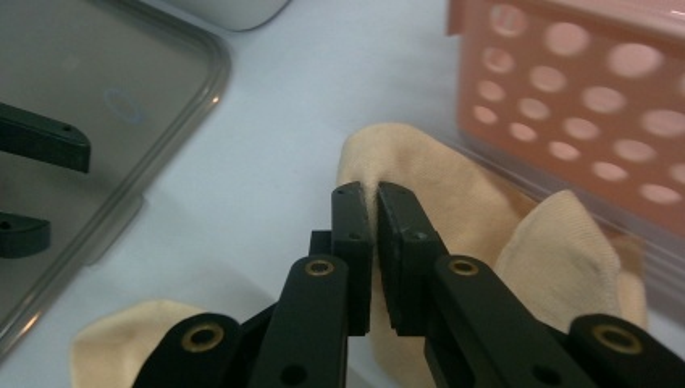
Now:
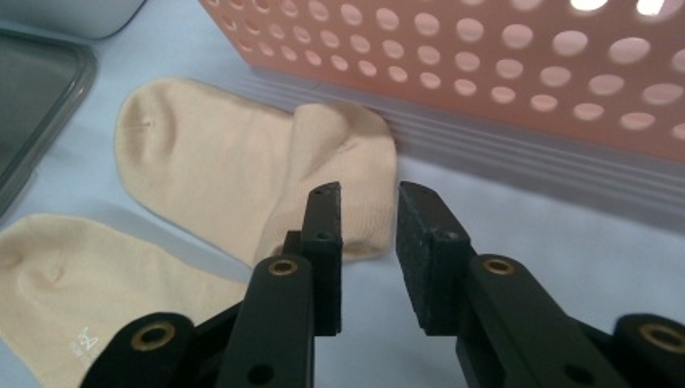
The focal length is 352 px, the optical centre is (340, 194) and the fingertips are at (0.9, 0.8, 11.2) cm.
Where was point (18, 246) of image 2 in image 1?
[134, 326]
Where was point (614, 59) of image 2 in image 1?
out of view
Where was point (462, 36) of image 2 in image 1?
out of view
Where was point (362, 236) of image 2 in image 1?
out of view
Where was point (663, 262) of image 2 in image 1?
out of view
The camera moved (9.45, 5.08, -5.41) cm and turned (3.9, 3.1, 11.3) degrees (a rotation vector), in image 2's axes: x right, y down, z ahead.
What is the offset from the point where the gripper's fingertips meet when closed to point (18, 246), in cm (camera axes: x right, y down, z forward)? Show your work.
Match in image 1: (134, 326)
Lens distortion: small
With the camera's turn undone = (134, 326) rotated by (-3.9, -3.1, -11.3) degrees = (135, 402)
Parallax in y = 402 − 246 = 156 px
Pixels from centre = 402 − 194 = 208 px
Depth = (focal length × move down − pixels from centre × move ahead) ÷ parallax = (352 × 5.08 − 208 × (-5.41)) ÷ 156 = (1788.16 − (-1125.28)) ÷ 156 = 2913.44 ÷ 156 = 18.7 cm
Right of the camera ≈ -17.3 cm
Down from the camera ≈ 2.8 cm
From the fingertips = (right, down, depth) − fingertips = (-17.3, 2.8, 18.7) − (0.9, 0.8, 11.2) = (-18.2, 2.0, 7.5) cm
Between the fingers? no
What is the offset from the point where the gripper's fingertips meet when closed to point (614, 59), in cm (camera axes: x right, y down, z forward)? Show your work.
Match in image 1: out of view, so can't triangulate
Estimated depth ≈ 10.5 cm
Right of the camera = (x − centre x) × depth ÷ focal length = (614 − 340) × 10.5 ÷ 352 = 8.2 cm
Down from the camera = (y − centre y) × depth ÷ focal length = (59 − 194) × 10.5 ÷ 352 = -4.0 cm
From the fingertips = (right, down, depth) − fingertips = (8.2, -4.0, 10.5) − (0.9, 0.8, 11.2) = (7.3, -4.8, -0.7) cm
Between the fingers? no
